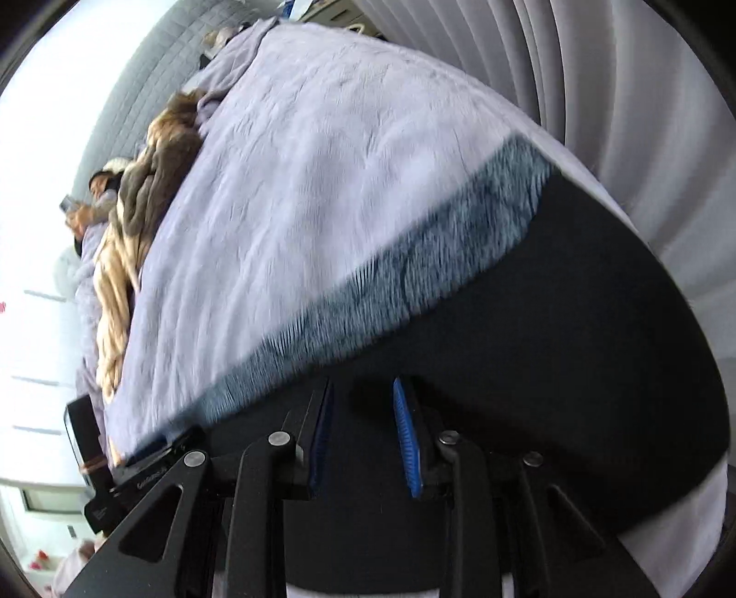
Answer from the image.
Which is nearest the camera out of pixel 507,419 and pixel 381,509?
Pixel 507,419
Which is nearest the camera out of pixel 419,318 and pixel 495,416?
Pixel 495,416
Which is nearest the camera out of pixel 503,214 and pixel 146,167?
Pixel 503,214
